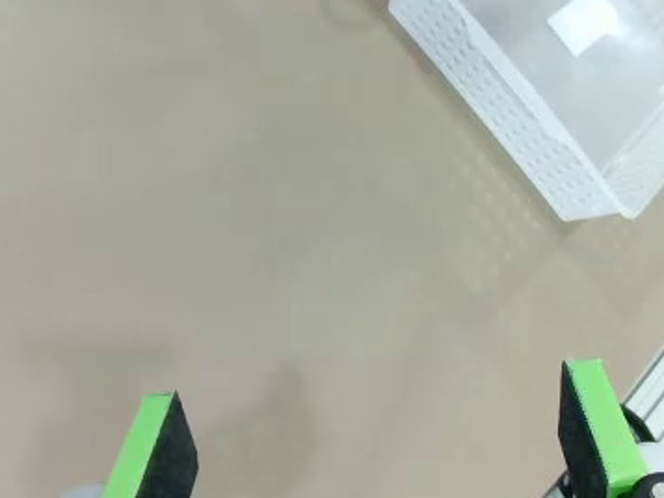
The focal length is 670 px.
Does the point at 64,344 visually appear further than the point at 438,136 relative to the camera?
No

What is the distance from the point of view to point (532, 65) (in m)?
0.458

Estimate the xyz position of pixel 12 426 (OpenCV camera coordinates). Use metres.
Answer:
(-0.180, 0.103, 0.344)

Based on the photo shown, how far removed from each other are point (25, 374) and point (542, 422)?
321 mm

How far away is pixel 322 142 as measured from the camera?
41.3 centimetres

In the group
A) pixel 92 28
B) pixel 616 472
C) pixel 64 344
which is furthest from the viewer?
pixel 92 28

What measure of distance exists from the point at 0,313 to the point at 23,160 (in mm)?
90

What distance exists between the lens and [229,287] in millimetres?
386

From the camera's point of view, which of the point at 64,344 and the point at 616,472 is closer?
the point at 616,472

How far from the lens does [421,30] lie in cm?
42.1

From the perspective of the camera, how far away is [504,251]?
43.2 cm

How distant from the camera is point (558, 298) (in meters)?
0.437

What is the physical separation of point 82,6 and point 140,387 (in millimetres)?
238

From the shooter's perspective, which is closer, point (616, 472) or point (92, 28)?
point (616, 472)

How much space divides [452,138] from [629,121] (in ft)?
0.505

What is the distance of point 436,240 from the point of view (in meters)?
0.422

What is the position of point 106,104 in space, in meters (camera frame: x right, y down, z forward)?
(-0.136, -0.086, 0.384)

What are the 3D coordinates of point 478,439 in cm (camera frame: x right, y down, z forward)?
(9.2, 12.1, 40.9)

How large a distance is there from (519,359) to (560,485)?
0.649 feet

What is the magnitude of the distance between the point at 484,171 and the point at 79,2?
0.287 m

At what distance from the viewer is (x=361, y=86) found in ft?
1.396

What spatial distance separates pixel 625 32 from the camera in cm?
48.7

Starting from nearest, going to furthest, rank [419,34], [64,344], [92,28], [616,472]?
[616,472] < [64,344] < [92,28] < [419,34]
